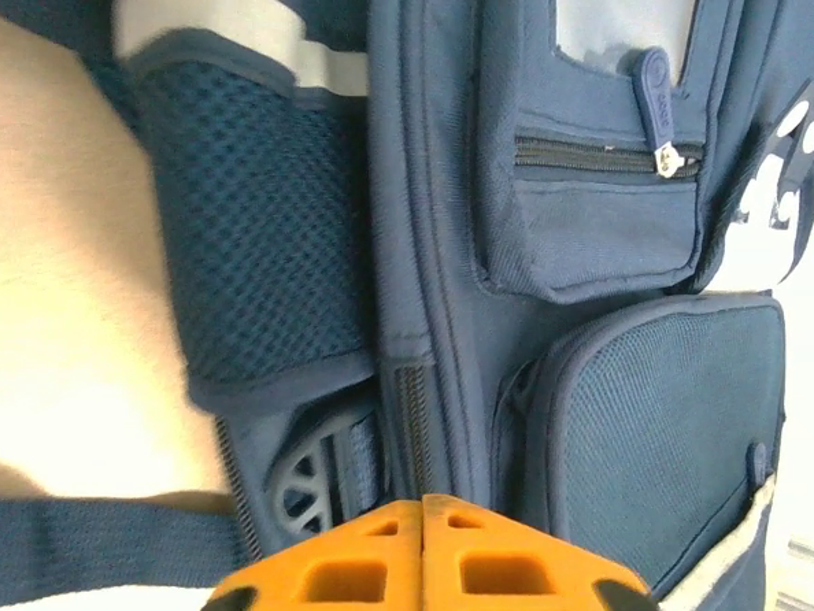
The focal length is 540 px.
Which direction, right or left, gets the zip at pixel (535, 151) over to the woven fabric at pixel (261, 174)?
left
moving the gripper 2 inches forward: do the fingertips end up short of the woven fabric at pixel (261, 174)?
no
